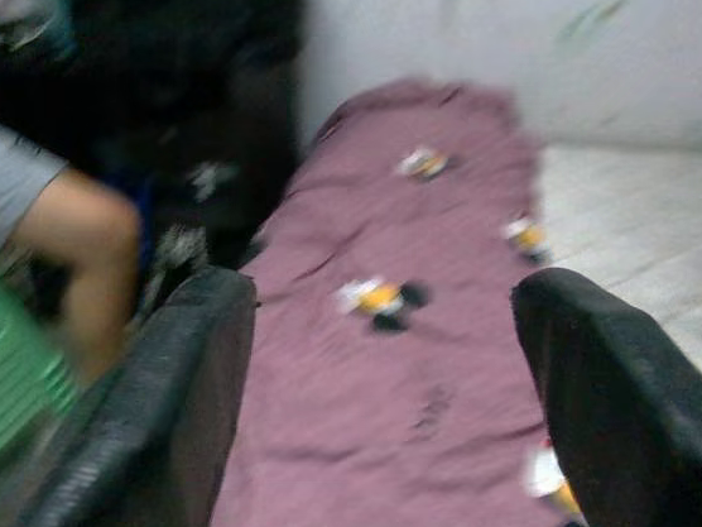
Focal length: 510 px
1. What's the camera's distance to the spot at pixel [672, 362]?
7cm
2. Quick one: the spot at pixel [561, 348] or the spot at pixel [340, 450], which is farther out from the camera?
the spot at pixel [340, 450]
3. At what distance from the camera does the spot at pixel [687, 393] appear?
6cm
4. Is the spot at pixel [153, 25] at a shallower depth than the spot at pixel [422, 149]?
yes
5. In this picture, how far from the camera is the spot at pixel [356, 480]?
48cm
